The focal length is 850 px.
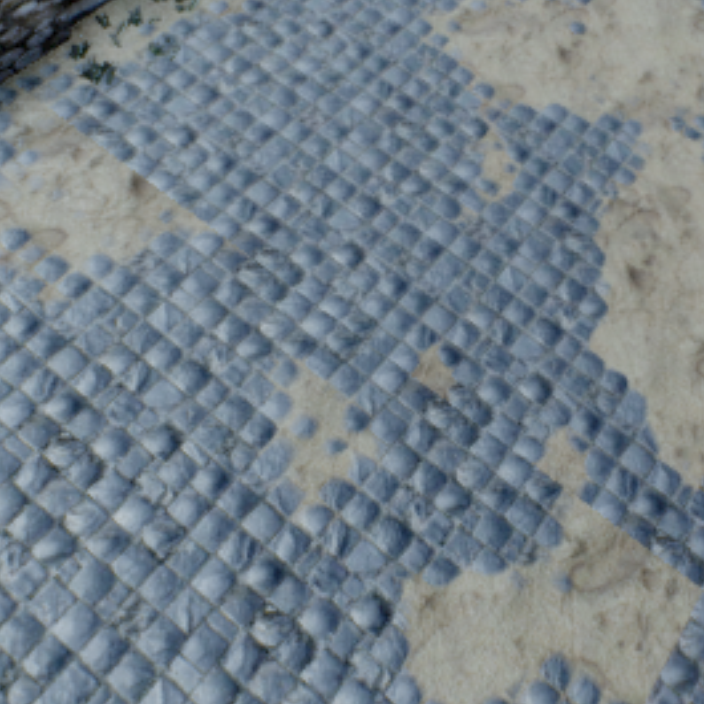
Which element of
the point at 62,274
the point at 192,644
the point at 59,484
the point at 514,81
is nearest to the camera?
the point at 192,644

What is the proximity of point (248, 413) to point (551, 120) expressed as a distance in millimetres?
4269

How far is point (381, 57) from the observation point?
28.2 feet

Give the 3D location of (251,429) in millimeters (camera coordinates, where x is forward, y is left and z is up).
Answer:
(6770, 745, -559)

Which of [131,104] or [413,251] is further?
[131,104]

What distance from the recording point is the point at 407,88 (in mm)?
8413

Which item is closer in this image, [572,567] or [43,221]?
[572,567]

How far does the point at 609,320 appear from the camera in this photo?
7.35 m

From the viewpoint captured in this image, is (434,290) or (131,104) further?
(131,104)

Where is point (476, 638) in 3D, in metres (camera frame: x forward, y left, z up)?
(6.17, -0.91, -1.99)

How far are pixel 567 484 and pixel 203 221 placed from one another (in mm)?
3817

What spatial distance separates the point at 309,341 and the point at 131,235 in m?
1.83

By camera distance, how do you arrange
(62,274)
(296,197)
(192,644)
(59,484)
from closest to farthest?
(192,644)
(59,484)
(62,274)
(296,197)

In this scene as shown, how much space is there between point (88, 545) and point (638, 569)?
157 inches

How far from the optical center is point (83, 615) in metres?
6.16

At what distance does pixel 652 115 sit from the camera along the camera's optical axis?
8455mm

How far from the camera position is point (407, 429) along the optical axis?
22.4ft

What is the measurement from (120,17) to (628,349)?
599 centimetres

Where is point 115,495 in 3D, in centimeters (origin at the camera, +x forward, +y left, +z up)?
(651, 167, -99)

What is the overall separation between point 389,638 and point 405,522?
81 cm

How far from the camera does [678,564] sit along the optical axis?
6.44m

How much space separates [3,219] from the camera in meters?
7.49

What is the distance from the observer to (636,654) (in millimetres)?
6156
